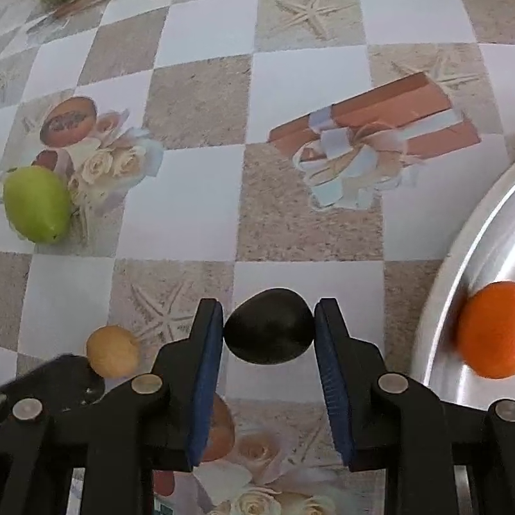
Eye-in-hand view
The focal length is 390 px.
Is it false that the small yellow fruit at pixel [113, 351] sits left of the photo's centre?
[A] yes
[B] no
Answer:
B
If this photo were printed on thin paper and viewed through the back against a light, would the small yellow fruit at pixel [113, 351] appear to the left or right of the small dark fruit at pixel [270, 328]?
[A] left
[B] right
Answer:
B
